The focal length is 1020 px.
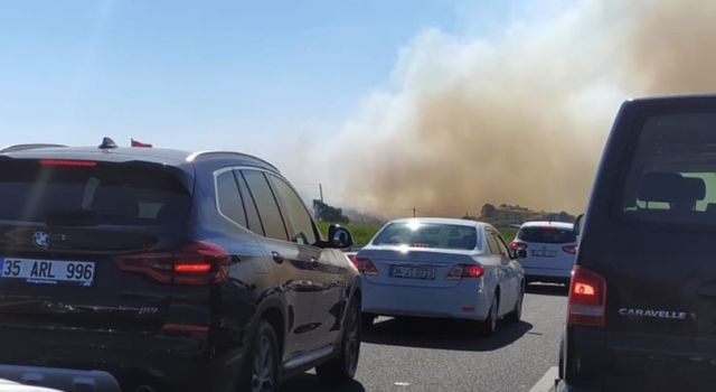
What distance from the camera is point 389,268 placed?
11055 mm

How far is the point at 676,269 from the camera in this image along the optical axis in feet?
13.4

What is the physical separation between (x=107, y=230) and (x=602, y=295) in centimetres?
241

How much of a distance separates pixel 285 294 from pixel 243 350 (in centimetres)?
78

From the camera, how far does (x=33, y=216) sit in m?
5.16

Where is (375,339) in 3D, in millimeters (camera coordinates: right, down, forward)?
(185, 1532, 10852)

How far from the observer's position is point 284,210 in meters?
6.78

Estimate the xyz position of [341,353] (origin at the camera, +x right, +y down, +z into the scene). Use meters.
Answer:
(-0.12, 1.18, 7.68)

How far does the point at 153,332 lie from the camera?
4926 millimetres

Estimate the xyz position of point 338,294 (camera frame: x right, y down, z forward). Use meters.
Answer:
(-0.14, 0.71, 7.36)

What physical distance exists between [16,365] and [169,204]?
1.07 metres

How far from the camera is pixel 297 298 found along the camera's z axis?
20.5 ft

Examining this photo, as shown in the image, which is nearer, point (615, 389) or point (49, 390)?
point (49, 390)

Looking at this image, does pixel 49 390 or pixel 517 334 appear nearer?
pixel 49 390

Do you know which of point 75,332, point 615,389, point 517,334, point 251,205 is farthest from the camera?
point 517,334

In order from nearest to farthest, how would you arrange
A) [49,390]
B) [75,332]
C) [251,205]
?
[49,390] < [75,332] < [251,205]

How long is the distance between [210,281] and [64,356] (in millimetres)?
784

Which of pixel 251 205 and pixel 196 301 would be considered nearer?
pixel 196 301

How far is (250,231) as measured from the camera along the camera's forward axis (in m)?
5.79

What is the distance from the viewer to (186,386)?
4965 millimetres

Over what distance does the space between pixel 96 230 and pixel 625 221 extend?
8.33 feet

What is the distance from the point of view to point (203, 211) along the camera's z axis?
527cm

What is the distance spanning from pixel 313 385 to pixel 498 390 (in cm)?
142
